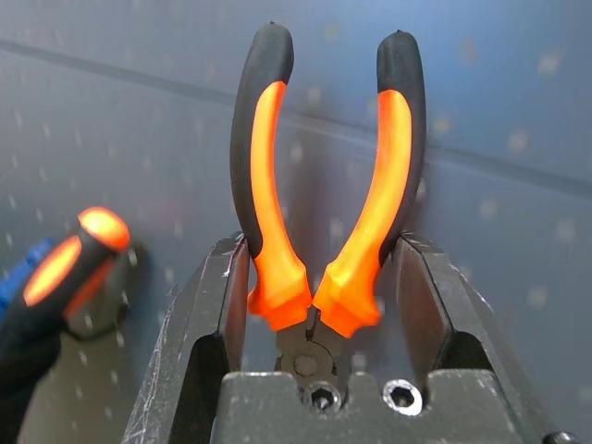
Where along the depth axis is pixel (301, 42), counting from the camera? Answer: 14.7cm, roughly.
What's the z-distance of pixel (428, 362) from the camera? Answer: Looks like 9.6cm.
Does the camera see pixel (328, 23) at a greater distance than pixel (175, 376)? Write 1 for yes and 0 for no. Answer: 1
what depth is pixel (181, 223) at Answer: Roughly 17.8cm.
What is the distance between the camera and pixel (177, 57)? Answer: Pixel (177, 57) sits about 17.1cm away.
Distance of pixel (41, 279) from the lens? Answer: That's 15.2cm.
